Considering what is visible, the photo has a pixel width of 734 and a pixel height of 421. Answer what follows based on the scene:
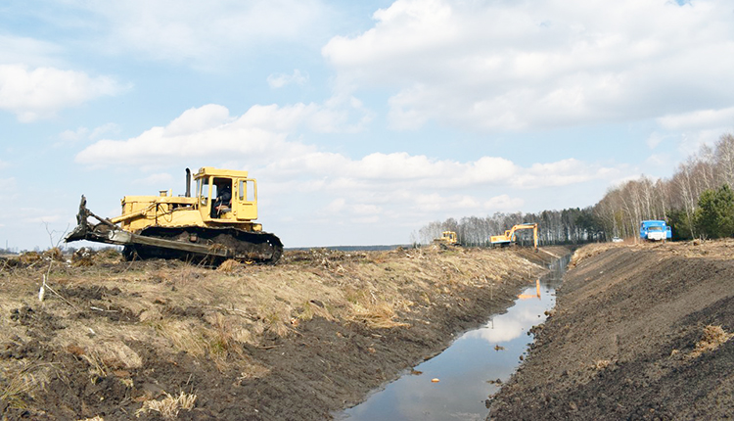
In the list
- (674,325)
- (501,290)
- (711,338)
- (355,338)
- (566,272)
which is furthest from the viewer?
(566,272)

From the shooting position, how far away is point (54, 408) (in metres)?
6.03

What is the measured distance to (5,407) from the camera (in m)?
5.71

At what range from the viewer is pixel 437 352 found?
14.1m

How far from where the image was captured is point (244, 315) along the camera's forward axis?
10594mm

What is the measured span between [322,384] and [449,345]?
257 inches

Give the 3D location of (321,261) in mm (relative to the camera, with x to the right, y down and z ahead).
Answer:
(-1730, 1953, 20125)

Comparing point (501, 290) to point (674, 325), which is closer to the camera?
point (674, 325)

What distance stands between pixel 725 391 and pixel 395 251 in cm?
3272

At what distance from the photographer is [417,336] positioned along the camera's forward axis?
1448cm

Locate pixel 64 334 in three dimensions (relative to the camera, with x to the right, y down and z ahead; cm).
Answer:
(-420, 172, 734)

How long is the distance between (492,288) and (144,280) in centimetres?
1924

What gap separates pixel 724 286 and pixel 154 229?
15.2 m

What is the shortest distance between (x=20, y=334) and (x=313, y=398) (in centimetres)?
442

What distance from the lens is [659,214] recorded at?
76.7 meters

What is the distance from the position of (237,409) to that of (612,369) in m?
5.39

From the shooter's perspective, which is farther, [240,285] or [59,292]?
[240,285]

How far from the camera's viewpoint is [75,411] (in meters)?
6.16

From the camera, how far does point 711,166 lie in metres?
56.5

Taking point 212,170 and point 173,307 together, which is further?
point 212,170

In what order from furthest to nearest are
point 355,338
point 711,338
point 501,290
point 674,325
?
point 501,290 → point 355,338 → point 674,325 → point 711,338

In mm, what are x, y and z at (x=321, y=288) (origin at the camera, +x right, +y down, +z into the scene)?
(-1242, 2124, 14453)

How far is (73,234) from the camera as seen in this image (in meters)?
14.7
